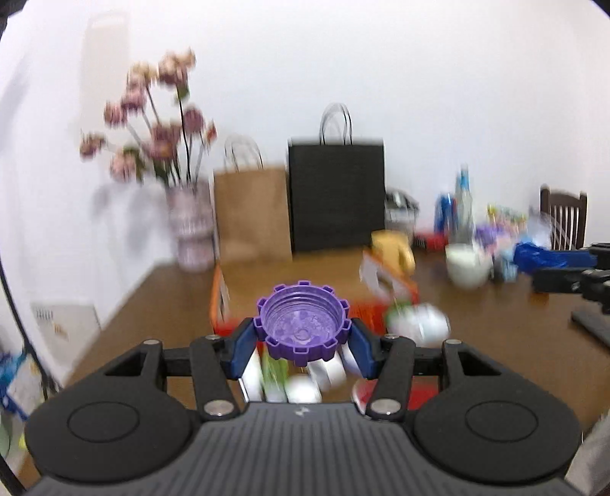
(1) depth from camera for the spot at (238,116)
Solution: 72.3 centimeters
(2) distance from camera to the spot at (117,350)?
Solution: 39.7 centimeters
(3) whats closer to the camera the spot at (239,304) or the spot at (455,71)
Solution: the spot at (239,304)
